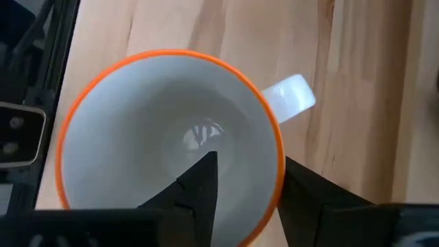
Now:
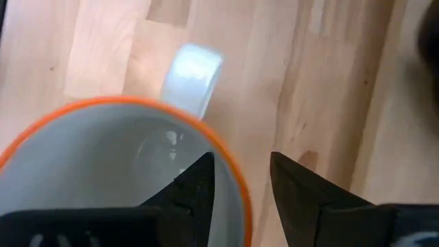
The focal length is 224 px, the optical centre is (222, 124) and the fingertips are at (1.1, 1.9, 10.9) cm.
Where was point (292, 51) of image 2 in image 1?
[315, 87]
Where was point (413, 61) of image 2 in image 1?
[434, 97]
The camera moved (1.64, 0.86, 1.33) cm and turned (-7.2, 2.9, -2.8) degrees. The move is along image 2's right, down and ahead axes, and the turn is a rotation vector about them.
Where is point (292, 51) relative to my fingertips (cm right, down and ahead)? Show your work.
In image 1: (315, 87)
Lens distortion: small
Without the rotation = (315, 87) rotated by (7.2, -2.9, 2.8) degrees = (307, 63)
Disparity in x = 307 − 292 = 15 px
Pixels from centre = 307 − 222 = 85 px
Depth = (focal length × move right − pixels from centre × move ahead) ÷ disparity = (224 × 1.64 − 85 × 1.33) ÷ 15 = (367.36 − 113.05) ÷ 15 = 254.31 ÷ 15 = 17.0 cm
Right of the camera = (x − centre x) × depth ÷ focal length = (292 − 222) × 17.0 ÷ 224 = 5.3 cm
Down from the camera = (y − centre y) × depth ÷ focal length = (51 − 124) × 17.0 ÷ 224 = -5.5 cm
From the fingertips = (right, down, depth) − fingertips = (5.3, -5.5, 17.0) − (1.1, 1.9, 10.9) = (4.2, -7.4, 6.1) cm
Between the fingers? no
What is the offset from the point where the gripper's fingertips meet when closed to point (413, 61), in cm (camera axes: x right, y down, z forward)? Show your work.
In image 1: (434, 97)
Lens distortion: small
Without the rotation = (434, 97) rotated by (7.2, -2.9, 2.8) degrees = (419, 80)
Disparity in y = 80 − 61 = 19 px
Pixels from centre = 80 − 124 = -44 px
Depth = (focal length × move down − pixels from centre × move ahead) ÷ disparity = (224 × 0.86 − (-44) × 1.33) ÷ 19 = (192.64 − (-58.52)) ÷ 19 = 251.16 ÷ 19 = 13.2 cm
Right of the camera ≈ 11.4 cm
Down from the camera ≈ -3.8 cm
From the fingertips = (right, down, depth) − fingertips = (11.4, -3.8, 13.2) − (1.1, 1.9, 10.9) = (10.3, -5.7, 2.3) cm
Between the fingers? no
